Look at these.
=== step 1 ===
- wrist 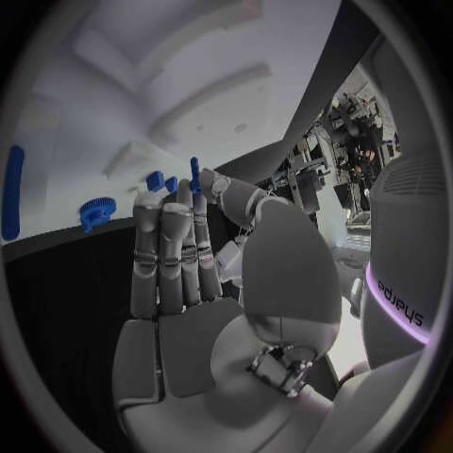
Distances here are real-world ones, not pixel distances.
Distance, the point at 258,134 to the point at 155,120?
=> About 146 mm
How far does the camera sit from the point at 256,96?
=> About 91 mm
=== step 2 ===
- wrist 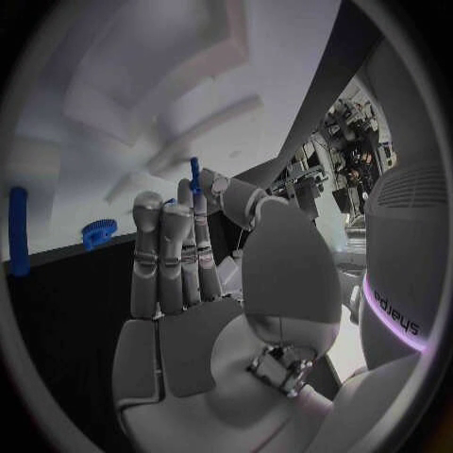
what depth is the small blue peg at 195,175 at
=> About 113 mm
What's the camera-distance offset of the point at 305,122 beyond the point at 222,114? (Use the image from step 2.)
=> About 48 mm
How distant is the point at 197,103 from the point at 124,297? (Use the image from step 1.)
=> About 811 mm
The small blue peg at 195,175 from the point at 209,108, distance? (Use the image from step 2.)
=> About 50 mm
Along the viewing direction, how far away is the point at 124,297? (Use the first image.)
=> About 544 mm
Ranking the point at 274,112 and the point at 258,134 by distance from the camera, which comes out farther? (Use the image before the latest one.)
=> The point at 258,134
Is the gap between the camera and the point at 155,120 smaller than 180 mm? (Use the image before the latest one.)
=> Yes
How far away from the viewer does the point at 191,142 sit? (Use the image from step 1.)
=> About 125 mm
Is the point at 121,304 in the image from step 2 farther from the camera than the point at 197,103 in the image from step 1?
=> Yes
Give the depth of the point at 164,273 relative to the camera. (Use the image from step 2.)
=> About 78 mm
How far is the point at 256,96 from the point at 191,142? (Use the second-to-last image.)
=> About 77 mm
